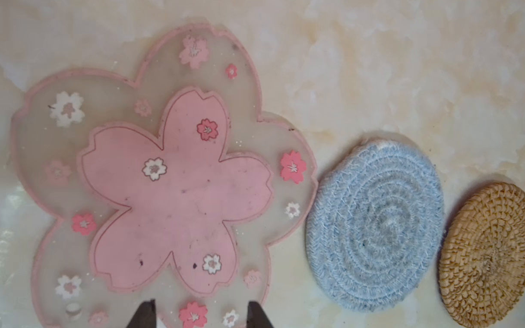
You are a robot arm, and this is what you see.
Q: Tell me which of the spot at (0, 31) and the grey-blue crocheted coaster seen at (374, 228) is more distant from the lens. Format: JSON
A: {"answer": "grey-blue crocheted coaster seen at (374, 228)"}
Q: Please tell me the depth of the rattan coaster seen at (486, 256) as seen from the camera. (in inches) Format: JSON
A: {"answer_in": 10.4}
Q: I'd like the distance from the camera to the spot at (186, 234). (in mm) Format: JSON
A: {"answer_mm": 145}
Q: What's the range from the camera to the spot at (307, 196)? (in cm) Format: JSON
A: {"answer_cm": 18.1}
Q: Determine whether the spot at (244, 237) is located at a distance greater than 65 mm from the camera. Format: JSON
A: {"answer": true}
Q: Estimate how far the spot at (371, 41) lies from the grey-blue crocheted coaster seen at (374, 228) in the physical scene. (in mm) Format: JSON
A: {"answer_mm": 108}
